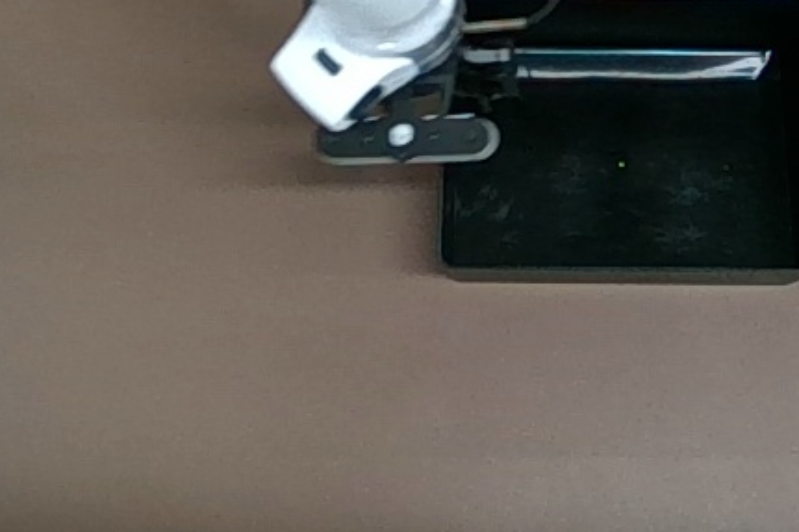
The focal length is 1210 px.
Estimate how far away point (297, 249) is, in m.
1.07
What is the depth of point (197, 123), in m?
1.11
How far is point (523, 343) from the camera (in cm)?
104.4
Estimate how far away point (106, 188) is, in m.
1.09
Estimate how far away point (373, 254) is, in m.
1.07
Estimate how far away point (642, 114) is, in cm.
110.5
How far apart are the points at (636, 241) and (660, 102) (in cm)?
13.3
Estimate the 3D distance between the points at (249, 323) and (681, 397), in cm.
37.7
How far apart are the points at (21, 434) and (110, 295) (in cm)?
13.4
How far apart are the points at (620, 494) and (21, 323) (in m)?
0.53
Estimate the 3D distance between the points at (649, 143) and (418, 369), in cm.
29.1
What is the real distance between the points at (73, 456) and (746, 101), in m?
0.67
